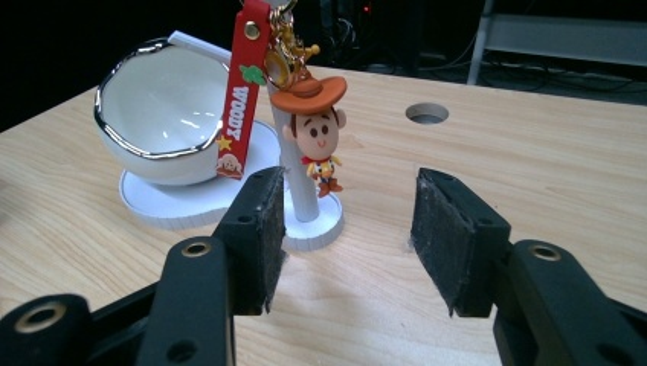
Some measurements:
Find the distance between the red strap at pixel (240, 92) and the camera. Around 7.0 inches
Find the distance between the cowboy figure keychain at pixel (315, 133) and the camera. Around 7.1 inches
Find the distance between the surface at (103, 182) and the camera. Around 14.2 inches
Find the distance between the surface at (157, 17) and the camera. Around 45.5 inches
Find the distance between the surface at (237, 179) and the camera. Around 8.4 inches
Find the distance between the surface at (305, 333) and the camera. Around 8.4 inches
